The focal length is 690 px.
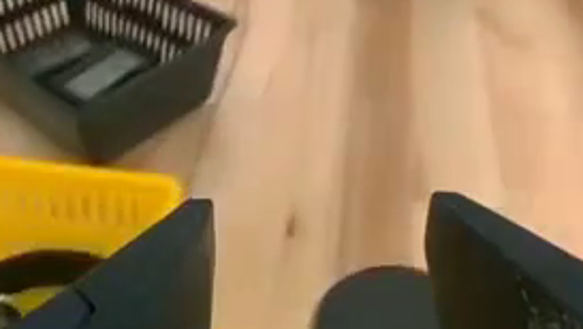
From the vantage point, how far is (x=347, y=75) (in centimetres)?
42.9

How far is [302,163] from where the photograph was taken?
37.0cm

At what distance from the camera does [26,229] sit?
29.7cm

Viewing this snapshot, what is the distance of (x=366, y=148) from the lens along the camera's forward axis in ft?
1.246

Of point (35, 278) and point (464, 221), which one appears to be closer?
point (464, 221)

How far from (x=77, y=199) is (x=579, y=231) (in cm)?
23.3

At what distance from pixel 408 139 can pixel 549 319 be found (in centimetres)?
31.8

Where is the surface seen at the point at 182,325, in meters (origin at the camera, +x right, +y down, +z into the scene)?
(-0.013, 0.018, 0.081)

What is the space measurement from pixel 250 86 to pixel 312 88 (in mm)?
38

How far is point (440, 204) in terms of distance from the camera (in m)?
0.105

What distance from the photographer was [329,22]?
476 millimetres

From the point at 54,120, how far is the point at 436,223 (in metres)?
0.281

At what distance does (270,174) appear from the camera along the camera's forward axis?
36.4 cm

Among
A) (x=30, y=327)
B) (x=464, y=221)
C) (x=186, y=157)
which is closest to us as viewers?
(x=30, y=327)

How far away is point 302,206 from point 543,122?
6.04 inches

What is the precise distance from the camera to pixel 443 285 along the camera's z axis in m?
0.101

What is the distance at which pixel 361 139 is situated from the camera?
0.386 m

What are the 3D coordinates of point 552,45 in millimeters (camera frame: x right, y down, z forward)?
(172, -79, 457)

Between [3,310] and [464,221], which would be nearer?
[464,221]

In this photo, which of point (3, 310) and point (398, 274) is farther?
point (3, 310)

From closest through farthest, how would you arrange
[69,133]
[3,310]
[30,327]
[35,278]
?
[30,327] → [3,310] → [35,278] → [69,133]

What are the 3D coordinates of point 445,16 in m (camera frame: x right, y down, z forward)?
(0.108, -0.105, 0.483)

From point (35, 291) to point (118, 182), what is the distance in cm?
6.5
